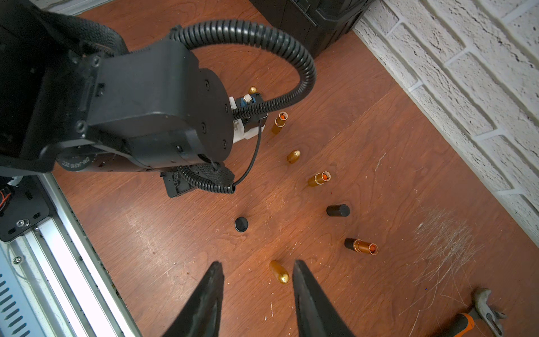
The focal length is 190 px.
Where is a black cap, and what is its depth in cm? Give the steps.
Pixel: (335, 209)
Edges: (326, 210), (349, 210)
Size in pixels = 349 - 326 = 23 px
True size ≈ 4.3 cm
Depth = focal length × true size / size in pixels = 190 × 4.3 / 23 = 35.5 cm
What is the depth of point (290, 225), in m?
0.355
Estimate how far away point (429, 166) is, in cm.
42.6
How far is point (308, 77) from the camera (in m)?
0.118
